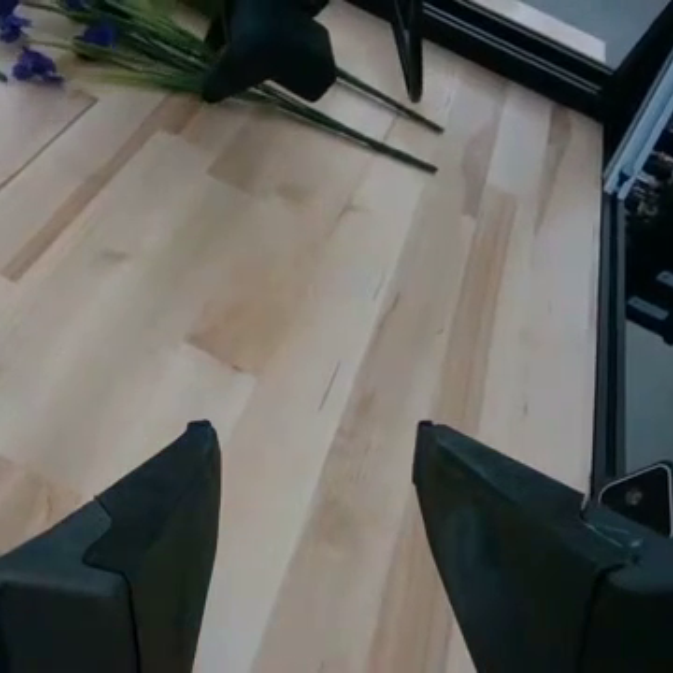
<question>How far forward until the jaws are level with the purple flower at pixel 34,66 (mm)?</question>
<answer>333 mm</answer>
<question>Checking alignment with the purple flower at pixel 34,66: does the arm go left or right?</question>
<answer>left</answer>
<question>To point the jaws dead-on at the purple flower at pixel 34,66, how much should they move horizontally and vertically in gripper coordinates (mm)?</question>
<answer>163 mm to the left, then 91 mm up</answer>
